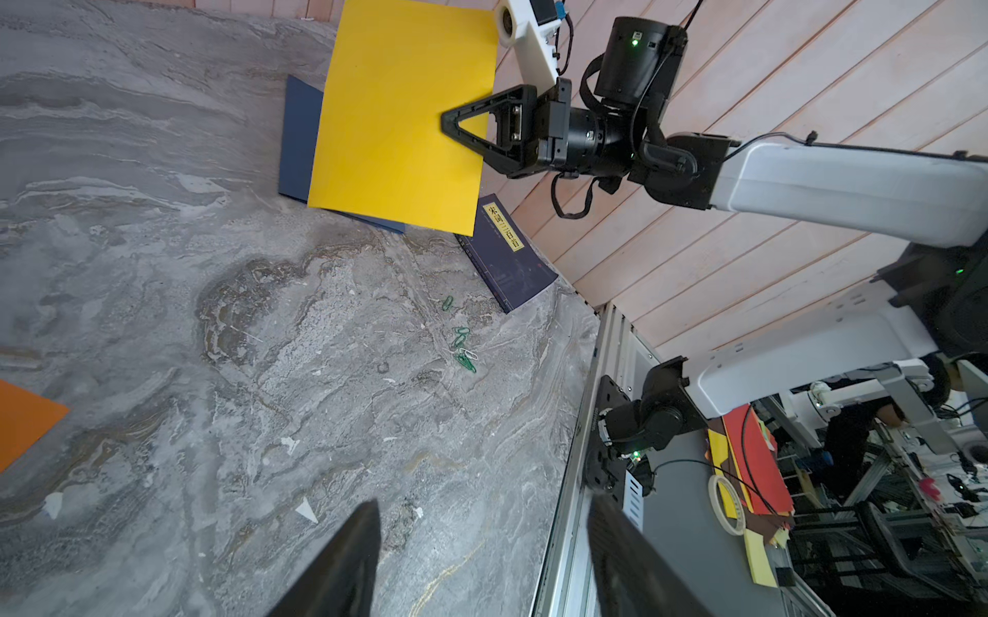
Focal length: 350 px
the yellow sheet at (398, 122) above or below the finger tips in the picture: above
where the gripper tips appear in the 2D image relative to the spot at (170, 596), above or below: above
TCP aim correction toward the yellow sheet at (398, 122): left 8 cm, up 9 cm
